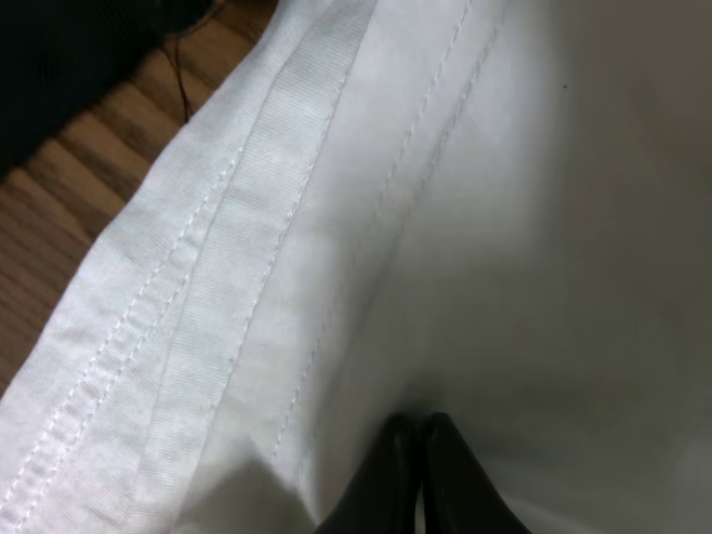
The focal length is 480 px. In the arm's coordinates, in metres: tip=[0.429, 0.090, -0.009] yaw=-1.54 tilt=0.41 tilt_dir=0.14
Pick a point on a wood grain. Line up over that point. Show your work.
Wood grain: at (18, 239)
Going straight down, the gripper lands at: (414, 435)
Error right in the picture ≈ -0.083 m
Error up in the picture ≈ 0.039 m
Picture right, in the arm's axes = (cos(yaw), sin(yaw)) = (cos(-1.54), sin(-1.54)) = (0.031, -1.000)
Picture up, in the arm's axes = (-sin(yaw), cos(yaw)) = (1.000, 0.031)
Move = error right × picture right + error up × picture up = -0.083 × (0.031, -1.000) + 0.039 × (1.000, 0.031) = (0.036, 0.084) m
Goal = tip + move = (0.429, 0.090) + (0.036, 0.084) = (0.465, 0.174) m
Length of the move = √(0.036² + 0.084²) = 0.091 m
Lined up already (within 0.02 m)? 0.091 ≥ 0.02, so no
